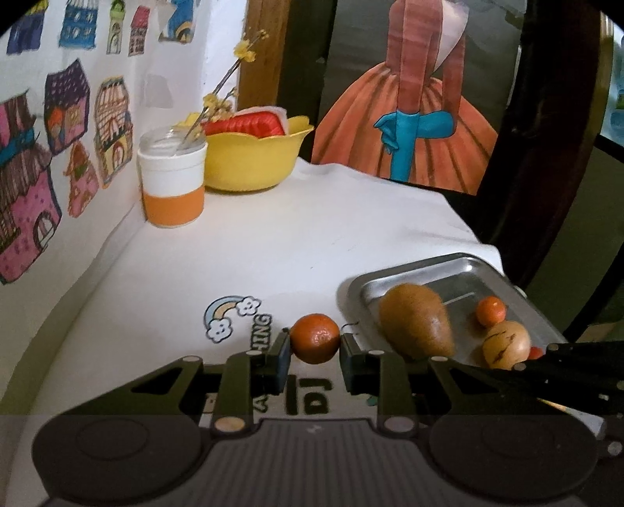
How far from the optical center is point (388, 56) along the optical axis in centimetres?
59.5

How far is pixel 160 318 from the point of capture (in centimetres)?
21.3

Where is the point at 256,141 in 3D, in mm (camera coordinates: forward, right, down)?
(324, -73, -159)

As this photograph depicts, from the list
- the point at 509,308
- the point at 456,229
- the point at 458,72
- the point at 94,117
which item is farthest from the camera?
the point at 458,72

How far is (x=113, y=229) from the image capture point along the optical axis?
0.812 feet

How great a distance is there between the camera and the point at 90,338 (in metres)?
0.177

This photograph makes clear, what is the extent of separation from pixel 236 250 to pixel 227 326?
10.5 cm

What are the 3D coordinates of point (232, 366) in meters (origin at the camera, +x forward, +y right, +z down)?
(0.091, -0.028, 0.032)

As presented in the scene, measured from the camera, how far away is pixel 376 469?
46 mm

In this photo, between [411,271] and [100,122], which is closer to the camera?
[100,122]

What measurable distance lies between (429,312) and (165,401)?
0.182 meters

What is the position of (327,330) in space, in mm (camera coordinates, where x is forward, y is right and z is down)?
(150, 6, 31)

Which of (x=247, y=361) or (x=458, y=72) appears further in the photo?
(x=458, y=72)

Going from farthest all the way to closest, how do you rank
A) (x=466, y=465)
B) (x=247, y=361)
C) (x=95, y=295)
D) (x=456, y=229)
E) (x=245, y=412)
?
(x=456, y=229), (x=95, y=295), (x=247, y=361), (x=245, y=412), (x=466, y=465)

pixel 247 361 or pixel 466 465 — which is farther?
pixel 247 361

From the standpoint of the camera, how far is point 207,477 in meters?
0.042

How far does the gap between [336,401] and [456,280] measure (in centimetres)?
20.9

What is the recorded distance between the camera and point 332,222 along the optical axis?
1.252 feet

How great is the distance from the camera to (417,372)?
0.091 m

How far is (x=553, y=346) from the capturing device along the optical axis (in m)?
0.122

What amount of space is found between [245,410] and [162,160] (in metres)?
0.284

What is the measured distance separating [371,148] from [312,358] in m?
0.758

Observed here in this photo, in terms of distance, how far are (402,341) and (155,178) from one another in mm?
293
